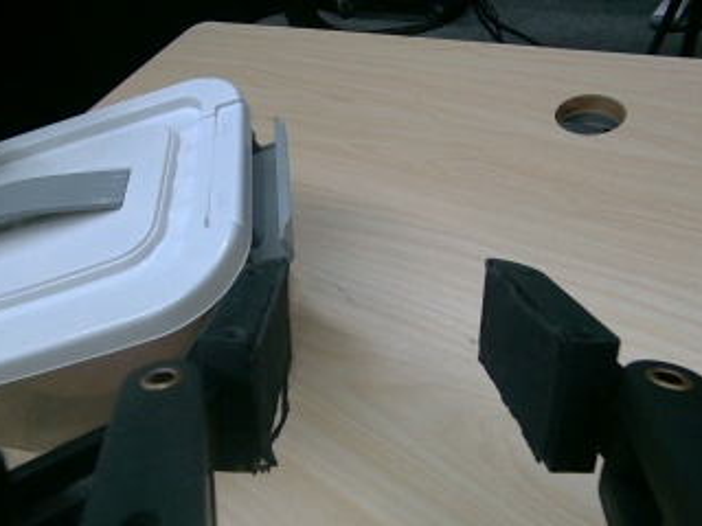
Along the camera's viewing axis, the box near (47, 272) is 20cm out.
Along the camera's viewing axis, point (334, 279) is 33cm out.
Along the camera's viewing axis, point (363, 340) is 30cm out.
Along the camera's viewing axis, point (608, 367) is 7cm out.
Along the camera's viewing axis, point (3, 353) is 18cm out.
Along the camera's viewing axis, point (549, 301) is 8cm out.
